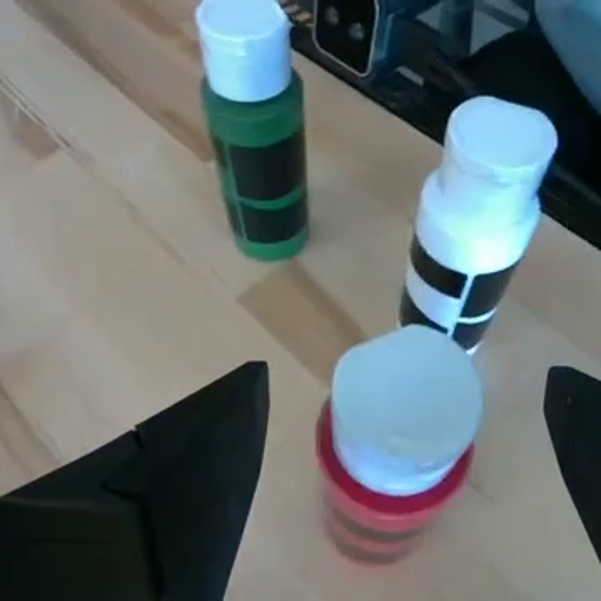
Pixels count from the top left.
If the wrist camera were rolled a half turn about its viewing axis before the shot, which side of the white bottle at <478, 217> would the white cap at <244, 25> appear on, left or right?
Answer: right
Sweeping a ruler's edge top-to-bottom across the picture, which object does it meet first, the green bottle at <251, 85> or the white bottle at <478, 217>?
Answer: the green bottle
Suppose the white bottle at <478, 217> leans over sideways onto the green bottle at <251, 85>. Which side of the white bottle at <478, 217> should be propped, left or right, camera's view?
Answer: left
